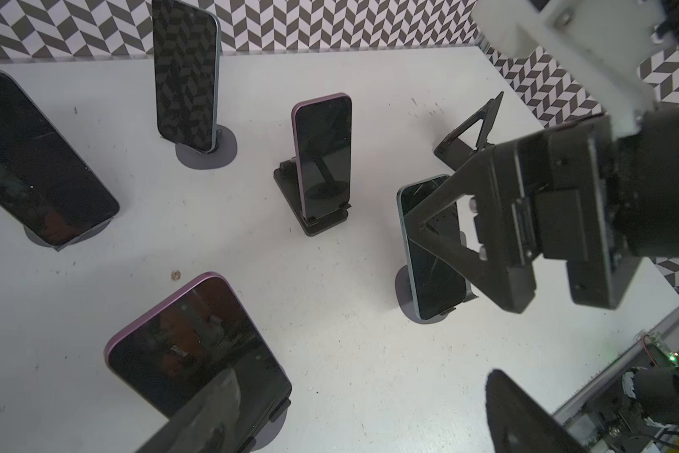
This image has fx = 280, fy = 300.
Input: Which sits closer to the frame's right border: the dark phone at (x=439, y=284) or the purple-edged phone at (x=320, y=117)?
Output: the dark phone
Input: If you number the objects in this photo along a horizontal line so that the purple-edged phone at (x=320, y=117) gets a larger number than the dark phone at (x=439, y=284), do you start counting from the right or left?
Output: right
